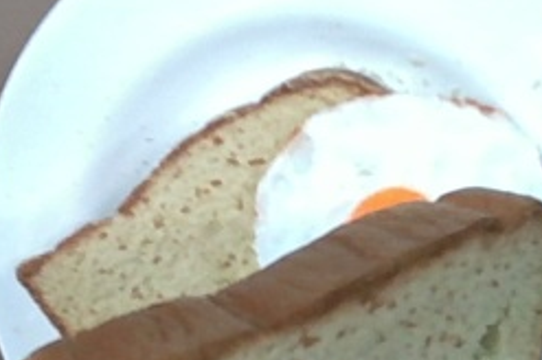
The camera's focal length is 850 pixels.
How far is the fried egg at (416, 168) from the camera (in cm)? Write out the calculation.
True size: about 8.4 cm
Endpoints: (259, 187), (540, 154)
Size in pixels = sqrt((540 - 259)^2 + (187 - 154)^2) = 283 px
Distance = focal length * true size / size in pixels = 850 * 8.4 / 283 = 25.2 cm
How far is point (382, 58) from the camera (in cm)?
25.2
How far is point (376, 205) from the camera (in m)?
0.257
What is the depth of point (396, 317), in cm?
17.0
